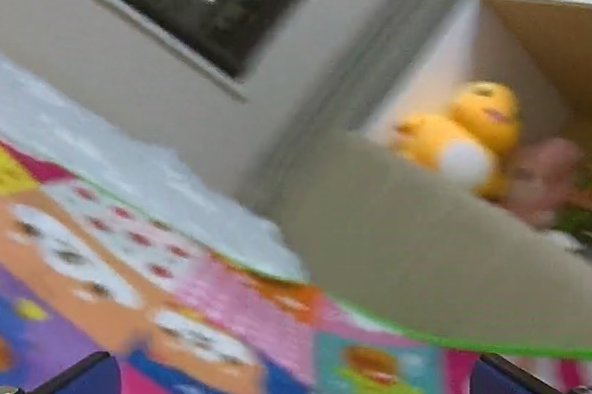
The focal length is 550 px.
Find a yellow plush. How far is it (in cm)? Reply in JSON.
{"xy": [465, 143], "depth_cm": 132.1}
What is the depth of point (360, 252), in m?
1.067
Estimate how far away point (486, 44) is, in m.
1.446
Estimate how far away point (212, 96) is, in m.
2.107
